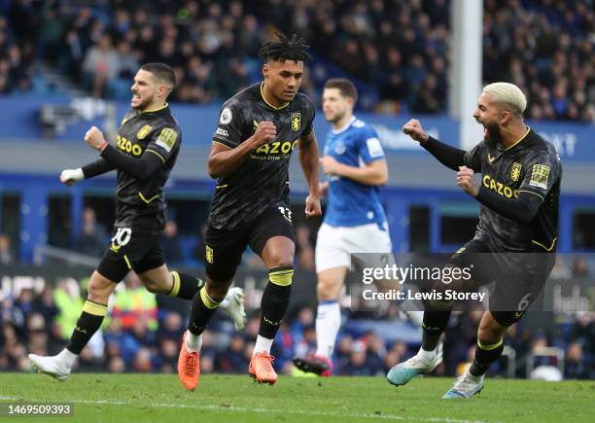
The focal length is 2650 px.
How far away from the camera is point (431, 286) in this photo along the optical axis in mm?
19078

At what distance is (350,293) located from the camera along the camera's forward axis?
1412 inches

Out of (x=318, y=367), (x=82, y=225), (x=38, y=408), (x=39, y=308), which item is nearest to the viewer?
(x=38, y=408)

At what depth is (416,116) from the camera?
53.6 metres

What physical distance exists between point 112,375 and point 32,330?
11.2m

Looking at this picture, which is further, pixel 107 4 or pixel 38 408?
pixel 107 4

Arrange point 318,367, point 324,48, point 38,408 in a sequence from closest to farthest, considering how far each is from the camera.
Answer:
point 38,408 → point 318,367 → point 324,48

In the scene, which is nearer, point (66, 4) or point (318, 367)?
point (318, 367)

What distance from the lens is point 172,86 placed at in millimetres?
21687

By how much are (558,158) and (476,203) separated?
3777cm

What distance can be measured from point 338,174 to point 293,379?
2.61m

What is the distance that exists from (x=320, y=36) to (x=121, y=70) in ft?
29.9

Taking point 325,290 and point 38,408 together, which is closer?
point 38,408

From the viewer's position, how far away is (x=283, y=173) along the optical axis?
19.0 metres

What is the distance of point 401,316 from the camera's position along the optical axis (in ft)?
129

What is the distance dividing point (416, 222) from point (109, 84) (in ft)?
30.0

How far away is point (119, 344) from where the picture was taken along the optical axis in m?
36.3

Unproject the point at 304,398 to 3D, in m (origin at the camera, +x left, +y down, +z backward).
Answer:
(-0.05, 1.34, -19.03)

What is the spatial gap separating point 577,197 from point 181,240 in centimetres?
1253

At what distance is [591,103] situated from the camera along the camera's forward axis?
61250mm

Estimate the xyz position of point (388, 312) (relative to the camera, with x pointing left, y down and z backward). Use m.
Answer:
(-1.40, 1.56, -40.97)

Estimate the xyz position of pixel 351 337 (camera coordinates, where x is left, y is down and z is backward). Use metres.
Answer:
(-0.81, 1.89, -39.72)

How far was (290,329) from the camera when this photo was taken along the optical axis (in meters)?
38.5
